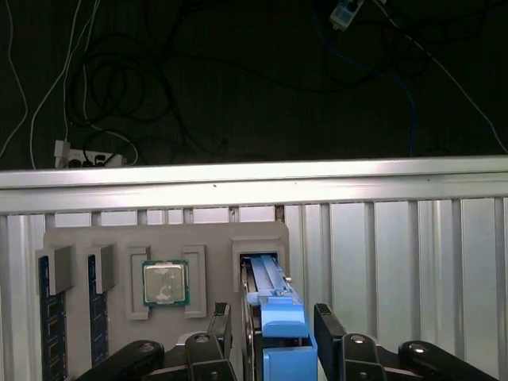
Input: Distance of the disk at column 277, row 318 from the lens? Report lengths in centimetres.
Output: 12.2 centimetres
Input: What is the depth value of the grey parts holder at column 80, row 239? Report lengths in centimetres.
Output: 26.3 centimetres
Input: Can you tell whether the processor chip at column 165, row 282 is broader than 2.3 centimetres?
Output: yes
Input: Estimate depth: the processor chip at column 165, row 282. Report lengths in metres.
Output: 0.253 metres
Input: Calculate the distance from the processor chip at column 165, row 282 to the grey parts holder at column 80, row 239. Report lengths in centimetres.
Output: 8.3 centimetres
